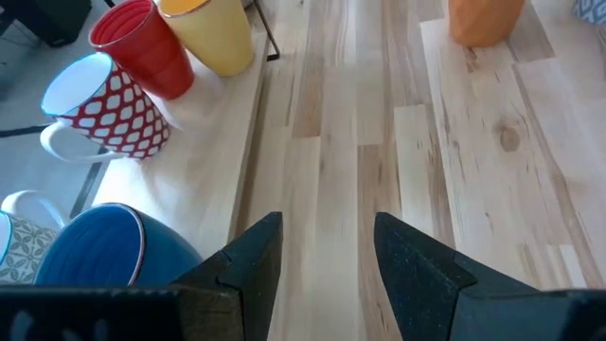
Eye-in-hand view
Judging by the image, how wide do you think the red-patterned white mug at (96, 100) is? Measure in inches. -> 4.3 inches wide.
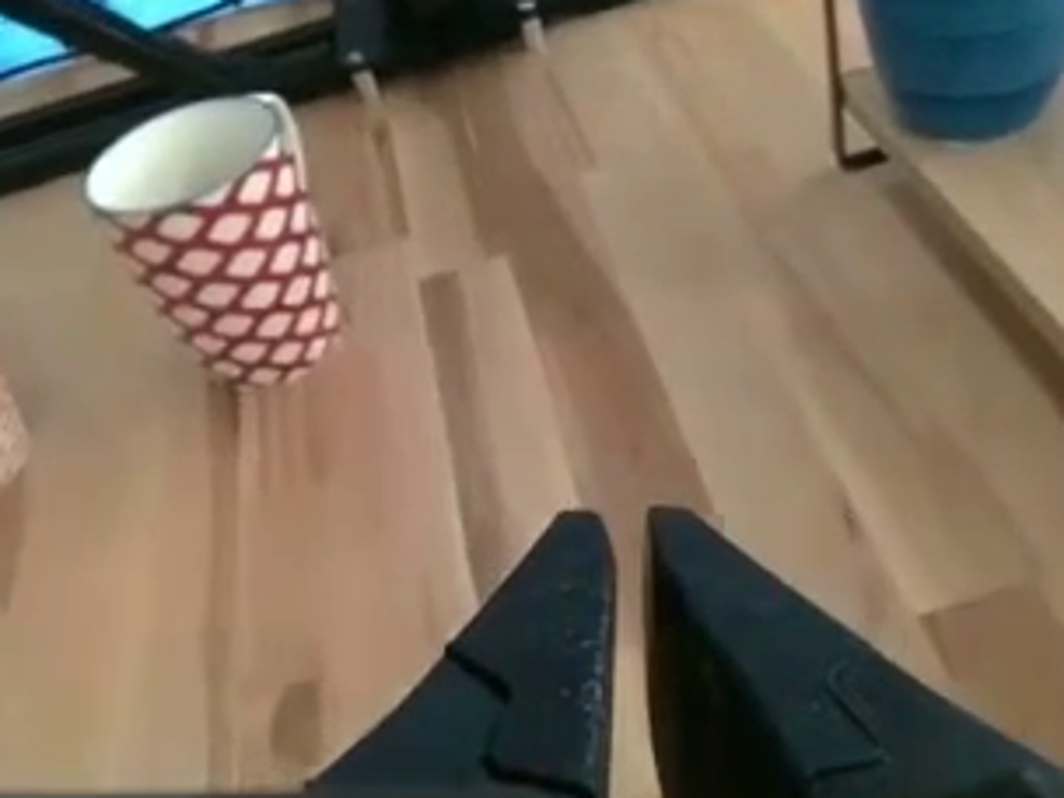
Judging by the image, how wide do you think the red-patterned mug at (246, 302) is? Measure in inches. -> 2.9 inches wide.
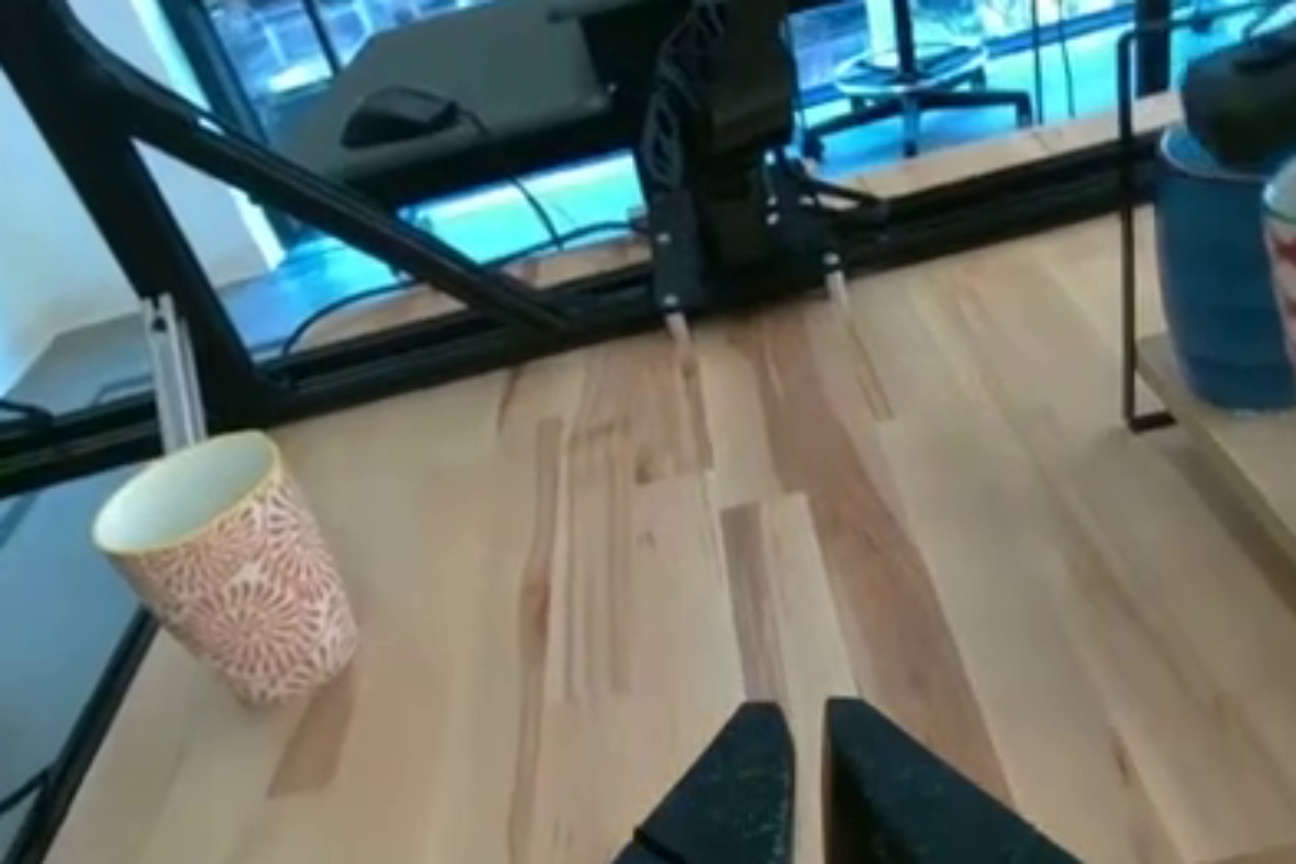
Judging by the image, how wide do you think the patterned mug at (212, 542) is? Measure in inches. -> 3.0 inches wide.
